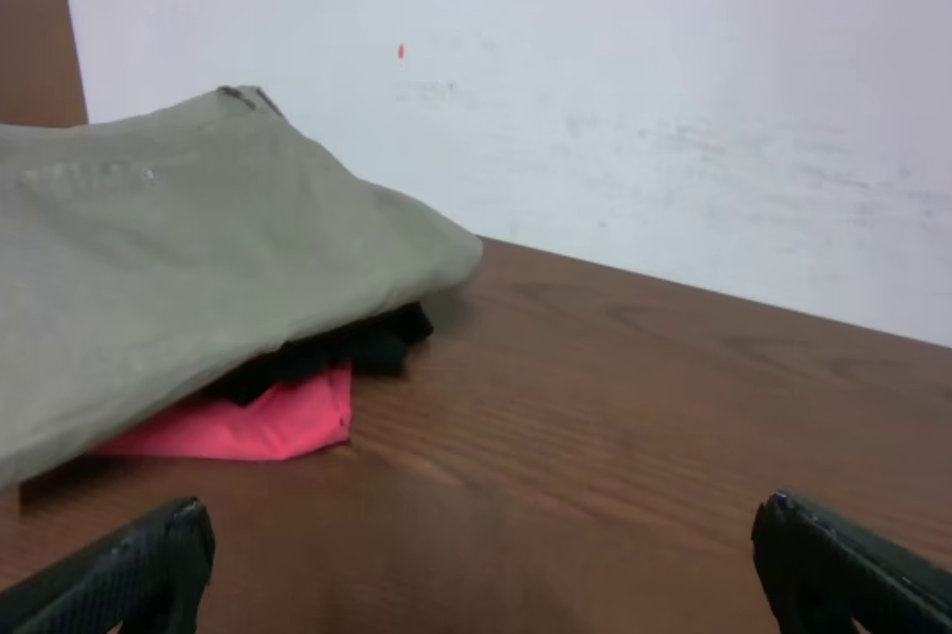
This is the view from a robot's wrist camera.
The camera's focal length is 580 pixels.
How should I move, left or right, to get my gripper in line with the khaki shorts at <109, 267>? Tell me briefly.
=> Confirmed: left.
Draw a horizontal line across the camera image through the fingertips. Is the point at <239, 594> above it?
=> No.
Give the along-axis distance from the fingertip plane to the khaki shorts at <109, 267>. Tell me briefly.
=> 191 mm in the pointing direction.
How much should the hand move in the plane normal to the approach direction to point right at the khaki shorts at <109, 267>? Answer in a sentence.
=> The gripper should go 183 mm to the left and 27 mm down.
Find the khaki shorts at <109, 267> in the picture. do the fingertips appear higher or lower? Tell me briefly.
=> The fingertips are lower in the picture.
